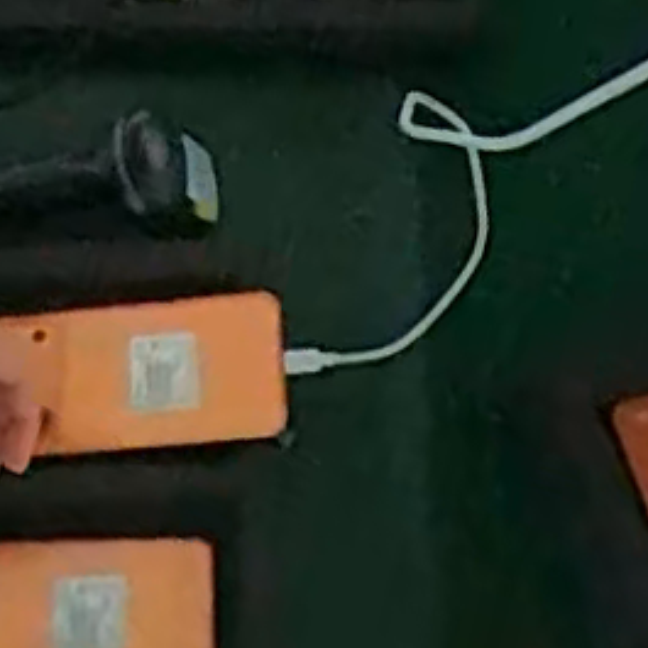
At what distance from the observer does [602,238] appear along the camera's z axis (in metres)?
0.73

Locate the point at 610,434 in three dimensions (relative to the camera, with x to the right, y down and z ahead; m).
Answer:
(0.154, 0.059, 0.756)

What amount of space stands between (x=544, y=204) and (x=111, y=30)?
315 mm

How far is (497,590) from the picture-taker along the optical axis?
2.414 ft

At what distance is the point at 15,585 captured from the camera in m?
0.69

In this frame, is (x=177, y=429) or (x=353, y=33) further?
(x=353, y=33)

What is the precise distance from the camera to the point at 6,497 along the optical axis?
718 millimetres

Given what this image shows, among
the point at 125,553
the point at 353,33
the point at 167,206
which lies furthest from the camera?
the point at 353,33

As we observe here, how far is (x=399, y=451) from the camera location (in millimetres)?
739

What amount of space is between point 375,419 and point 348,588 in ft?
0.29

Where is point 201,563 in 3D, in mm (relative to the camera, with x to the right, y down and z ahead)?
(-63, 122, 708)

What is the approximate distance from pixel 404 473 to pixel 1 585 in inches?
8.53

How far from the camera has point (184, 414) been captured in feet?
2.35

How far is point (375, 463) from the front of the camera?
2.412ft

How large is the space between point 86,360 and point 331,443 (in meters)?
0.14

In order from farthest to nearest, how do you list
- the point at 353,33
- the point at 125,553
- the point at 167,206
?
the point at 353,33, the point at 167,206, the point at 125,553

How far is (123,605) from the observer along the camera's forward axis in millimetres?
691

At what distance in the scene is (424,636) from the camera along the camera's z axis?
2.374 ft

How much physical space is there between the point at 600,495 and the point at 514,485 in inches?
1.81

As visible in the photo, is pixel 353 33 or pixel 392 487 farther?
pixel 353 33

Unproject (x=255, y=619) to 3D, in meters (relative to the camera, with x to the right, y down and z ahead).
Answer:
(-0.035, 0.151, 0.711)

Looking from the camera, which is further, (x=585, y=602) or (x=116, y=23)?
(x=116, y=23)

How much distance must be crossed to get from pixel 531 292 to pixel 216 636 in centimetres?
24.9
